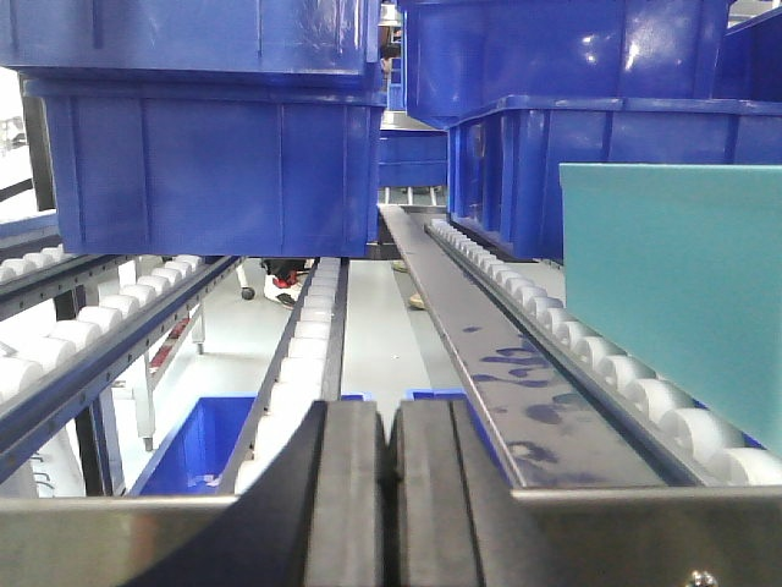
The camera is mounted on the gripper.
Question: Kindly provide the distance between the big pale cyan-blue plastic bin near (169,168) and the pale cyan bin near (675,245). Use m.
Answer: 0.482 meters

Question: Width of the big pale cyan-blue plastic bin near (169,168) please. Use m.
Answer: 0.172 meters

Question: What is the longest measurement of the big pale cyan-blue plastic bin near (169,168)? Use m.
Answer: 0.321 meters

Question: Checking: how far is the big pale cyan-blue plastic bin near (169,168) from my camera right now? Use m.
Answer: 0.613 meters

